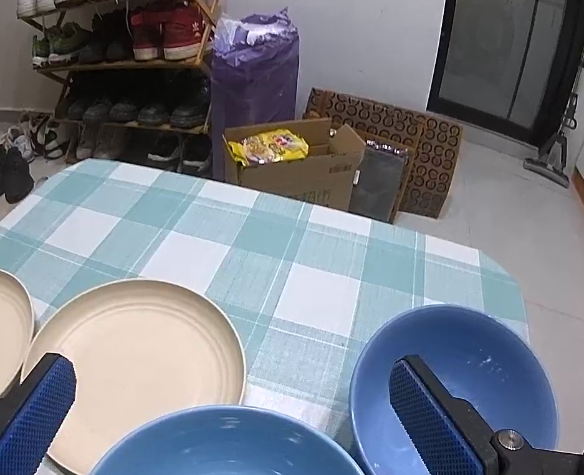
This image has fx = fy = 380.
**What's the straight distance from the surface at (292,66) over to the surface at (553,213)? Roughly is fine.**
125 centimeters

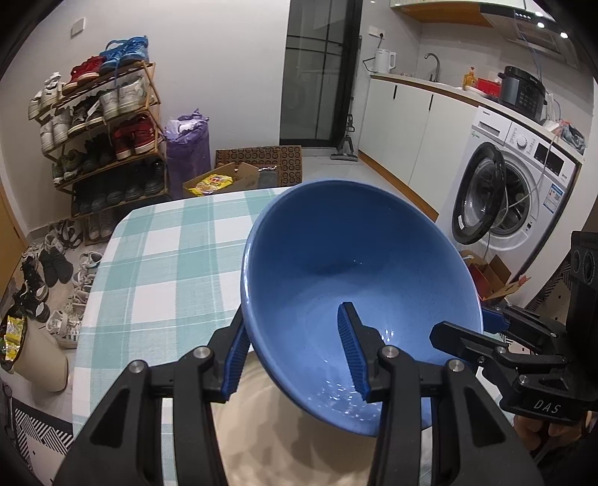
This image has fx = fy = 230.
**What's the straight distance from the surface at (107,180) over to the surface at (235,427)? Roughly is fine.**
131 centimeters

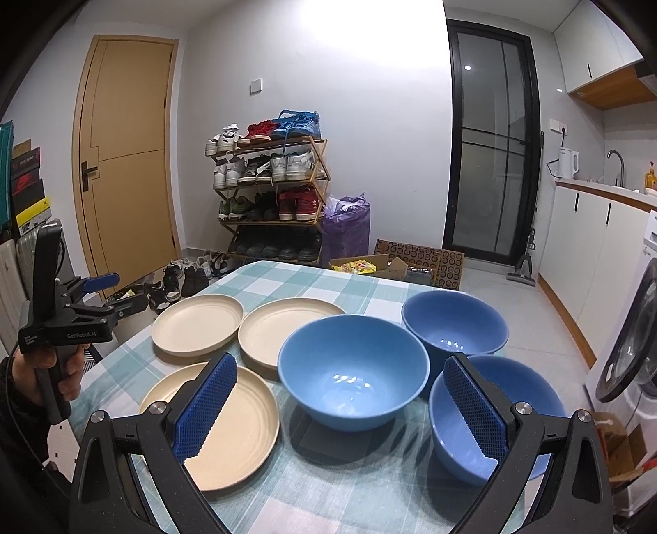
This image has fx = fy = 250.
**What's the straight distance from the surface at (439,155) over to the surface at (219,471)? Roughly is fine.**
139 centimeters

